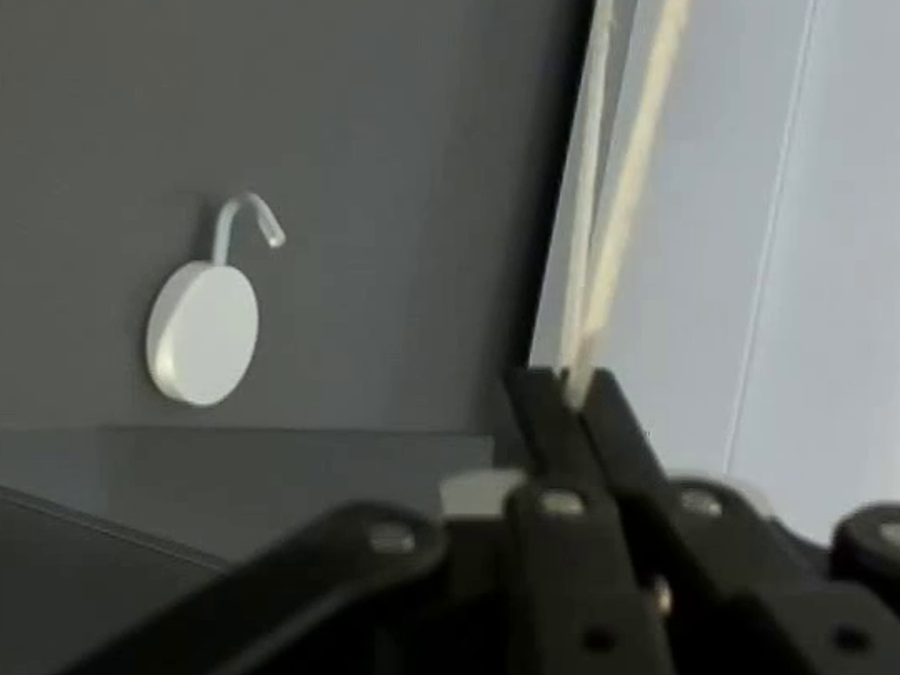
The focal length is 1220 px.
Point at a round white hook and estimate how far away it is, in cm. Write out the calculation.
Pixel: (204, 334)
Opposite edges: (182, 401), (242, 193)
Size in the image = √((242 - 182)² + (401 - 193)²) = 216 px
Physical size ≈ 5.2 cm
Distance from the camera = focal length · physical size / size in the image = 1220 · 5.2 / 216 = 29.4 cm
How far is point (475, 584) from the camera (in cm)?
12.3
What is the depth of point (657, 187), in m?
0.407
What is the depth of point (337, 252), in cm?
34.2
